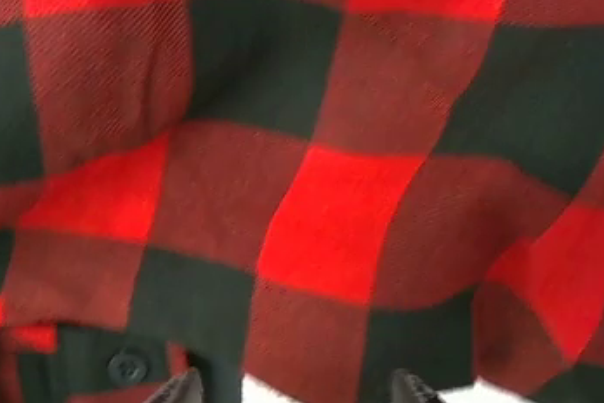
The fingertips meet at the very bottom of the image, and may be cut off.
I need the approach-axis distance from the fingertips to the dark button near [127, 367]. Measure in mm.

Estimated 45 mm.

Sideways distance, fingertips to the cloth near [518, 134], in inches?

It's 1.9 in to the right.

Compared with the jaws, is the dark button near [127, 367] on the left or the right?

That's left.

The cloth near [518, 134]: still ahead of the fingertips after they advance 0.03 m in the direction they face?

yes

